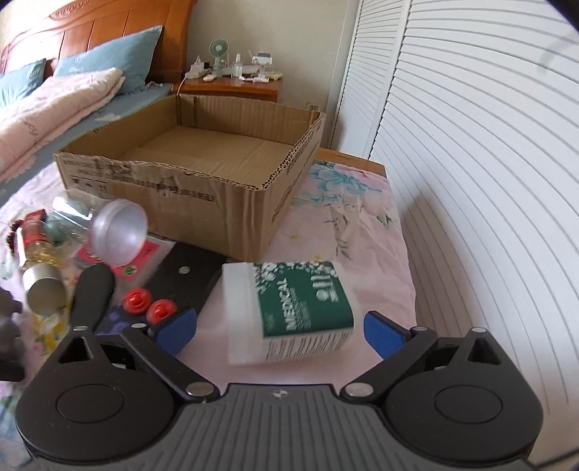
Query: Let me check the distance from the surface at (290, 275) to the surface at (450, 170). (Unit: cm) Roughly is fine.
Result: They're about 35 cm apart.
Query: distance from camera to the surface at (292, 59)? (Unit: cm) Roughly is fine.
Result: Roughly 120 cm.
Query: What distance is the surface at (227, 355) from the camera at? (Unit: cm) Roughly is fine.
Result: 17 cm.
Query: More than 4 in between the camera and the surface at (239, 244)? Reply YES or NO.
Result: YES
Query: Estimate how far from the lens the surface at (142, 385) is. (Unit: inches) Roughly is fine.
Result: 2 in, roughly.
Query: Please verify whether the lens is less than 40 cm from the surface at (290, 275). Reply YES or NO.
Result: YES
